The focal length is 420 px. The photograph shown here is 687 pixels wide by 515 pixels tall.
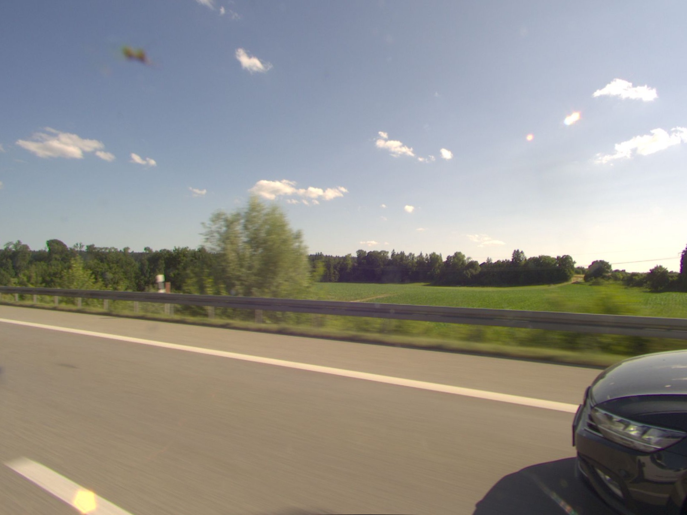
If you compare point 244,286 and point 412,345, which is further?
point 244,286

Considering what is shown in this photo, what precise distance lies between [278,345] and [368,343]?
1.78m

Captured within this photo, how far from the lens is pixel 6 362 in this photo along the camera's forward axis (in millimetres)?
7036

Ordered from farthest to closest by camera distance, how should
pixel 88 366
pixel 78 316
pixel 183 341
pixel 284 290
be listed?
pixel 284 290
pixel 78 316
pixel 183 341
pixel 88 366

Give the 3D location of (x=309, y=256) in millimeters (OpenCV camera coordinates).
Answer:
(-1909, -41, 23687)

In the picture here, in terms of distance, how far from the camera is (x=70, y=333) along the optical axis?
10046 millimetres

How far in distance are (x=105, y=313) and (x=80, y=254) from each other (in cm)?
1473

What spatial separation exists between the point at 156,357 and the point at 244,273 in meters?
10.3

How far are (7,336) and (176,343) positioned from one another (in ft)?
13.8

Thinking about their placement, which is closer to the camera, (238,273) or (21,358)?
(21,358)

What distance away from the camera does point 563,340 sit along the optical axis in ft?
33.6

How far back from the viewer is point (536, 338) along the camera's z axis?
10.2 metres

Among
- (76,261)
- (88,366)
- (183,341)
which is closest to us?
(88,366)

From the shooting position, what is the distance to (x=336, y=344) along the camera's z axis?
328 inches

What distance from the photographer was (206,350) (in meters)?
7.79

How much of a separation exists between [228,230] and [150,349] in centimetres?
1196

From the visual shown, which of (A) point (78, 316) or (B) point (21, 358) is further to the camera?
(A) point (78, 316)

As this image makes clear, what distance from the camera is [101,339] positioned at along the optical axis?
9.17 m

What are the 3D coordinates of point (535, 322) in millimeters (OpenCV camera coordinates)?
(3343, 1100, 7195)

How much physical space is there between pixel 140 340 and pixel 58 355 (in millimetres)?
1631

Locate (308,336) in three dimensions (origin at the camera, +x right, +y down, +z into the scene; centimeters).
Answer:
(-79, 169, 943)

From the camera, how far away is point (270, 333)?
975cm

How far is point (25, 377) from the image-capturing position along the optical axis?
605cm
